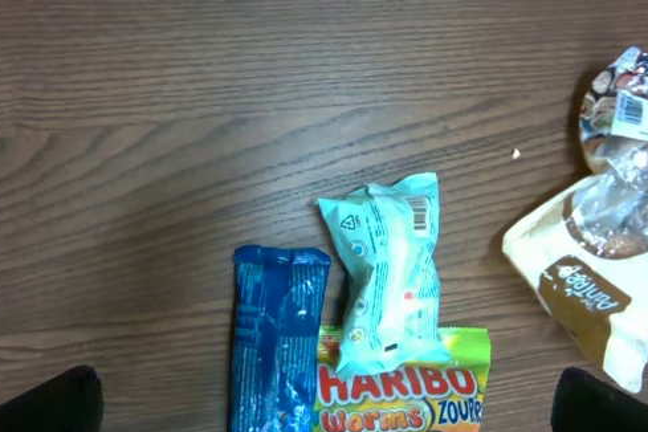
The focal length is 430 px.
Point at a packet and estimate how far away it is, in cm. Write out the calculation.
Pixel: (396, 422)
Edge pixels: (316, 401), (482, 403)
Size in the image = sqrt((482 - 316)^2 + (403 - 401)^2) = 166 px
Real size: about 10.9 cm
Distance = focal length * real size / size in the image = 430 * 10.9 / 166 = 28.2 cm
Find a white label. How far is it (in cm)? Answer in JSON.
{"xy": [647, 121], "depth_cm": 29.6}
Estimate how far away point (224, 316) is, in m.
0.29
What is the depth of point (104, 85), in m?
0.27
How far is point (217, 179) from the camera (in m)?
0.28
